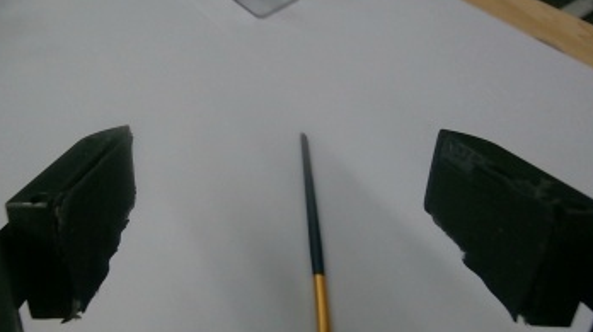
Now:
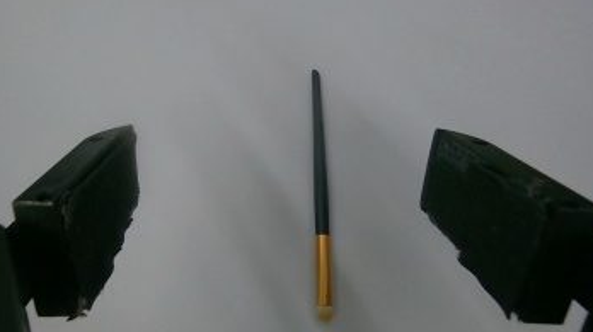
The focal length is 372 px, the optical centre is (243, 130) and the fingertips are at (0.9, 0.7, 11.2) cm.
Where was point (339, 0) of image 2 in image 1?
[321, 78]
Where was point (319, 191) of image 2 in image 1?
[313, 234]
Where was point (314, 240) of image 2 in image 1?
[311, 280]
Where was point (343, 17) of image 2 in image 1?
[324, 91]
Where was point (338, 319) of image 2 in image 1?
out of view
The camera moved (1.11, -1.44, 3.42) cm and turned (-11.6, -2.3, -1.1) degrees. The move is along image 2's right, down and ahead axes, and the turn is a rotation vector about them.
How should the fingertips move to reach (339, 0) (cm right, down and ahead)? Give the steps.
In image 1: (321, 78)
Lens distortion: small
Corrected for the turn = (321, 78) rotated by (11.6, 2.3, 1.1) degrees = (343, -1)
Parallax in x = 343 − 339 = 4 px, too small to triangulate
Depth by eye ≈ 28.0 cm
Right of the camera = (x − centre x) × depth ÷ focal length = (339 − 243) × 28.0 ÷ 372 = 7.2 cm
Down from the camera = (y − centre y) × depth ÷ focal length = (0 − 130) × 28.0 ÷ 372 = -9.8 cm
From the fingertips = (right, down, depth) − fingertips = (7.2, -9.8, 28.0) − (0.9, 0.7, 11.2) = (6.3, -10.5, 16.8) cm
Would the fingertips close on that exact spot? no
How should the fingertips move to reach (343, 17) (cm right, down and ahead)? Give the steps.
In image 1: (324, 91)
Lens distortion: small
Corrected for the turn = (324, 91) rotated by (11.6, 2.3, 1.1) degrees = (345, 13)
Parallax in y = 13 − 17 = -4 px, too small to triangulate
Depth by eye ≈ 27.3 cm
Right of the camera = (x − centre x) × depth ÷ focal length = (343 − 243) × 27.3 ÷ 372 = 7.3 cm
Down from the camera = (y − centre y) × depth ÷ focal length = (17 − 130) × 27.3 ÷ 372 = -8.3 cm
From the fingertips = (right, down, depth) − fingertips = (7.3, -8.3, 27.3) − (0.9, 0.7, 11.2) = (6.4, -9.0, 16.1) cm
Would the fingertips close on that exact spot? no
